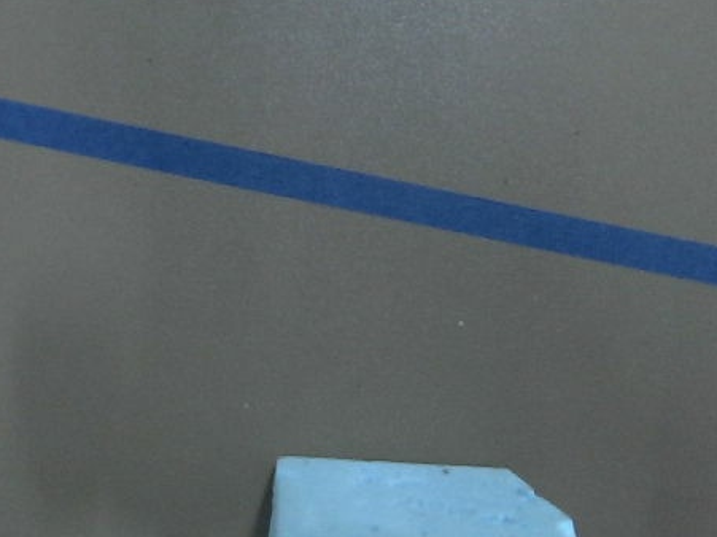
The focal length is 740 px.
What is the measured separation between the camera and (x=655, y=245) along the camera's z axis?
196mm

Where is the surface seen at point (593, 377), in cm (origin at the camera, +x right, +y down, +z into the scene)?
(6.0, 2.8, 19.2)

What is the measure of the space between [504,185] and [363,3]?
6.0 cm

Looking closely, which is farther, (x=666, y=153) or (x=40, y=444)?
(x=666, y=153)

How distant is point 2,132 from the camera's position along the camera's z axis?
7.00 inches

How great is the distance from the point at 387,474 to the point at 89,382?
75 millimetres

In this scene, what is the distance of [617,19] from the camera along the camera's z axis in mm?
198

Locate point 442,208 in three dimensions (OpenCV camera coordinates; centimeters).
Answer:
(2.1, -1.5, 19.0)

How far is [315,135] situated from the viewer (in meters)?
0.19

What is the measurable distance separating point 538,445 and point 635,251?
56mm

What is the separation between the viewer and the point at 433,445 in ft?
0.61

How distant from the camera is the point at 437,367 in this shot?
18.7 cm

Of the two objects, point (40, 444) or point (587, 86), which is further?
point (587, 86)

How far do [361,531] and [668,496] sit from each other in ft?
0.33

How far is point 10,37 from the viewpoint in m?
0.18

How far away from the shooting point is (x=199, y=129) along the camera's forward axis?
0.18 metres

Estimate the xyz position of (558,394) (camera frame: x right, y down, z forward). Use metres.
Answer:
(0.050, 0.032, 0.190)

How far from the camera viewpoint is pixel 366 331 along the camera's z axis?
0.19 metres

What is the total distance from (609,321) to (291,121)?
3.78 inches

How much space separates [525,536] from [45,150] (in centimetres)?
14.0
